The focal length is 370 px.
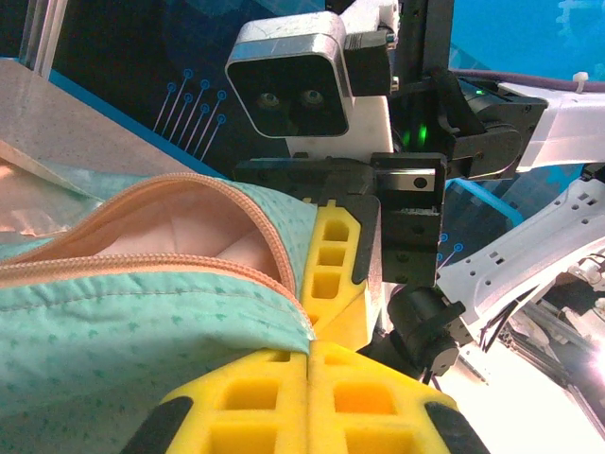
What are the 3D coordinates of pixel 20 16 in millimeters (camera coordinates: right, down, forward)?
(-496, -369, 643)

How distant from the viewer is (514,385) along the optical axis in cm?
65.8

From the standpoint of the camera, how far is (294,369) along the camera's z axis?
75 millimetres

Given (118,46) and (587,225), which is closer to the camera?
(587,225)

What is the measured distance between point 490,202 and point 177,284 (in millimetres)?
699

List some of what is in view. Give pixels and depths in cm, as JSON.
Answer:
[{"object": "orange zipper", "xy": [141, 269], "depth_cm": 8.6}]

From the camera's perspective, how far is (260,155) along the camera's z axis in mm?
714

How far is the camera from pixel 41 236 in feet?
1.210

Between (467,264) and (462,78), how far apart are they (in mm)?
199

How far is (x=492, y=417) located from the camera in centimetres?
54.0

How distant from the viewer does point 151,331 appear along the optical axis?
0.260 ft

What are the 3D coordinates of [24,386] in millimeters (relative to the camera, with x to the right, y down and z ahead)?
(-59, 34, 77)

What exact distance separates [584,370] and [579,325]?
11.20 inches

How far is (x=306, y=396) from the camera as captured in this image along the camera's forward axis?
65 millimetres

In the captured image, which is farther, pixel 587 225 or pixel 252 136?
pixel 252 136

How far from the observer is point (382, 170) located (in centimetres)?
17.5

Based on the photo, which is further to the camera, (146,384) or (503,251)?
(503,251)

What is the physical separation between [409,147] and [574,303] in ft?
4.132
